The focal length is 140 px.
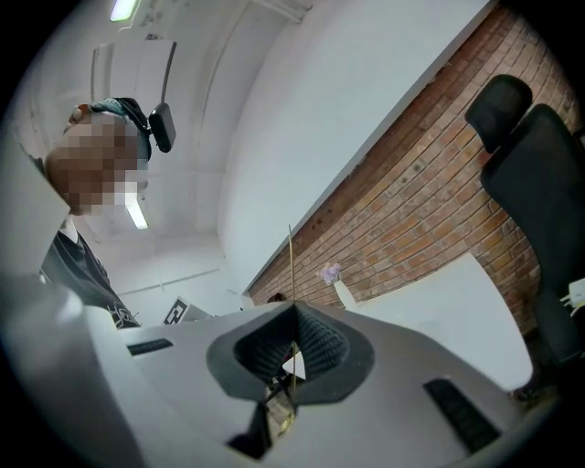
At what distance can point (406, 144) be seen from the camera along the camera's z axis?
491 millimetres

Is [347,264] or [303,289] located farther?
[303,289]

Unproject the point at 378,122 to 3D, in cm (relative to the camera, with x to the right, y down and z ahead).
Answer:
(37.9, -49.8, 45.5)

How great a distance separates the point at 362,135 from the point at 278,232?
0.903 meters

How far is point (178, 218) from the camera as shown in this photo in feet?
7.579

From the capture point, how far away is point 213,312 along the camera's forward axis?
216.1 centimetres

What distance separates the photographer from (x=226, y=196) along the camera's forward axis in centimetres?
213.9

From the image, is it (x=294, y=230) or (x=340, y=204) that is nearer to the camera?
(x=340, y=204)

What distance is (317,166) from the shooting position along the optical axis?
75.6 centimetres

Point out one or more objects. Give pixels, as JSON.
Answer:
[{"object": "white table", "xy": [439, 302]}, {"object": "black office chair", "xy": [530, 164]}, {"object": "thin gold spoon", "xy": [291, 265]}]

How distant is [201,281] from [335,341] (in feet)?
10.186

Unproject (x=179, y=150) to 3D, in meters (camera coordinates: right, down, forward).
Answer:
(-1.572, -1.168, 1.405)

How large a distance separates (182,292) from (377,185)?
127.99 inches

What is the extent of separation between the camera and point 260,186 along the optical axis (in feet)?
4.102

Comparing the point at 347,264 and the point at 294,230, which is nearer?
the point at 347,264

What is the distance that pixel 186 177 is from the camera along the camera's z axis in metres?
1.779

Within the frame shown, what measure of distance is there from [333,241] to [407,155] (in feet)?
2.212

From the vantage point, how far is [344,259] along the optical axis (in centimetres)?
89.6
